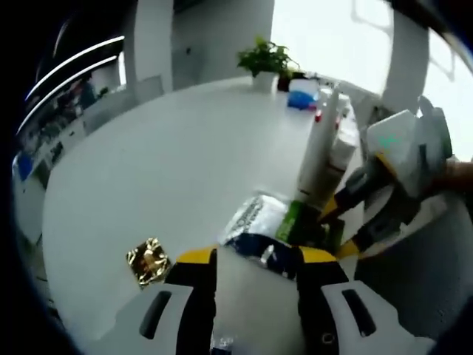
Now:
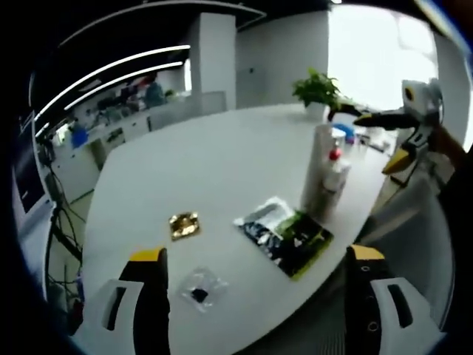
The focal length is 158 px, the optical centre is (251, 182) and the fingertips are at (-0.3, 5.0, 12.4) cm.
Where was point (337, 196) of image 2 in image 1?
[343, 172]
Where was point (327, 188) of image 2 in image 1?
[336, 168]
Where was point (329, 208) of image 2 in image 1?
[334, 191]
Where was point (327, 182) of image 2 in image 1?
[336, 159]
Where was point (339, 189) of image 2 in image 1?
[347, 165]
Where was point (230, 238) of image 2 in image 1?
[222, 264]
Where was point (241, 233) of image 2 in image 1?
[232, 252]
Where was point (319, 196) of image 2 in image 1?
[325, 178]
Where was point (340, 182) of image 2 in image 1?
[349, 157]
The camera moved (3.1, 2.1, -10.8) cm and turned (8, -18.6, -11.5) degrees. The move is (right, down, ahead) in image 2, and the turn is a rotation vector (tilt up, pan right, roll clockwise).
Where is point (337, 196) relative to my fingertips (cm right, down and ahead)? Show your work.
In image 1: (343, 172)
Lens distortion: large, but it mostly cancels out here
With the camera's turn undone = (343, 172) rotated by (-8, 18.6, 11.5) degrees = (431, 225)
Parallax in x = 431 - 337 = 94 px
Pixels from centre = 431 - 251 = 180 px
Depth = (focal length × move right - pixels from centre × move ahead) / parallax = (158 × 3.1 - 180 × (-10.8)) / 94 = (489.8 - (-1944)) / 94 = 2433.8 / 94 = 25.9 cm
Right of the camera ≈ 15.8 cm
Down from the camera ≈ 2.6 cm
From the fingertips = (right, down, depth) - fingertips = (15.8, 2.6, 25.9) - (-0.3, 5.0, 12.4) = (16.1, -2.4, 13.5) cm
Between the fingers? no
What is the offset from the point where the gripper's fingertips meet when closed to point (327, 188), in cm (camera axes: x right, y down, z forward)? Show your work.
In image 1: (336, 168)
Lens distortion: large, but it mostly cancels out here
With the camera's turn undone = (336, 168) rotated by (-8, 18.6, 11.5) degrees = (419, 218)
Parallax in x = 419 - 327 = 92 px
Pixels from centre = 419 - 251 = 168 px
Depth = (focal length × move right - pixels from centre × move ahead) / parallax = (158 × 3.1 - 168 × (-10.8)) / 92 = (489.8 - (-1814.4)) / 92 = 2304.2 / 92 = 25.0 cm
Right of the camera ≈ 13.0 cm
Down from the camera ≈ 1.2 cm
From the fingertips = (right, down, depth) - fingertips = (13.0, 1.2, 25.0) - (-0.3, 5.0, 12.4) = (13.3, -3.8, 12.6) cm
Between the fingers? no
